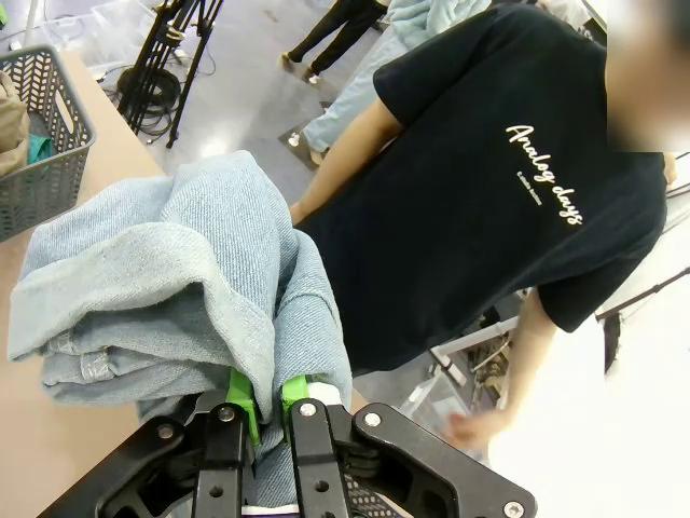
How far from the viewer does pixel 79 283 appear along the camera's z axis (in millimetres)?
97

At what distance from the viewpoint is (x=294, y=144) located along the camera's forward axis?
86.10 inches

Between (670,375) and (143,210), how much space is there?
226.2 centimetres

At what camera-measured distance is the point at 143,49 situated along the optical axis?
1.231 meters

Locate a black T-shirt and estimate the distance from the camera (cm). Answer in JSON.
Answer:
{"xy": [474, 206], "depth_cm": 48.4}

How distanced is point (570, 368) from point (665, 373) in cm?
101.7

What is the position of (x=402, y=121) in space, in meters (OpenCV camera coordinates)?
(0.087, -0.217, 0.554)

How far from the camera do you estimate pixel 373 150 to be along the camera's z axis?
2.019ft

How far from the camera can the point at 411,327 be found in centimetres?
60.7

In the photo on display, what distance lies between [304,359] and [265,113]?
2341 mm

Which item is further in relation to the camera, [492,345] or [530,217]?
[492,345]

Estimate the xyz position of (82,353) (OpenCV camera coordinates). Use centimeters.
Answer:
(-8.6, 2.8, 10.7)

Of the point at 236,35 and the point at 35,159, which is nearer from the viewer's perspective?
the point at 35,159

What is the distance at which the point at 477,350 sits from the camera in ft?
7.421

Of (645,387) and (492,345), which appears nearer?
(645,387)

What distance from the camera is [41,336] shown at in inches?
3.91

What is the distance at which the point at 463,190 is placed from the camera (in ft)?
1.595

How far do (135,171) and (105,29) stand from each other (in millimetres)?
1978
